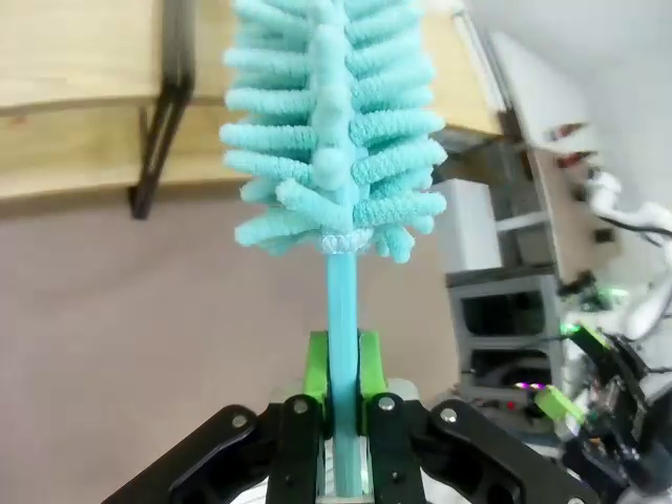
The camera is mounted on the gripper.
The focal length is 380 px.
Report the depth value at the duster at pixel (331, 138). Roughly 97 millimetres.
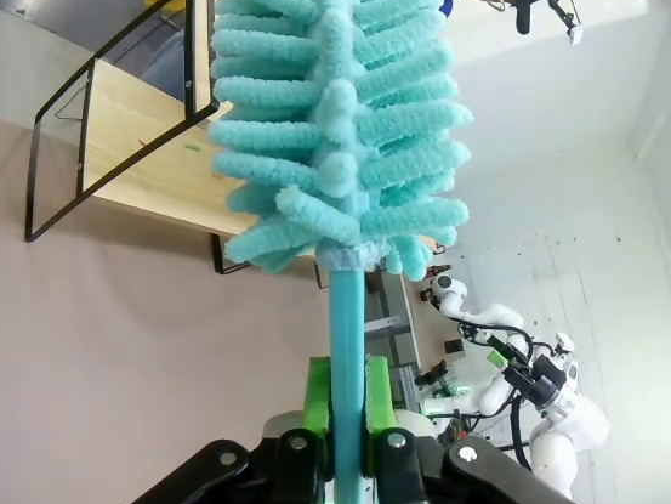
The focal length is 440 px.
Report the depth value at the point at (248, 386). Roughly 828 millimetres.
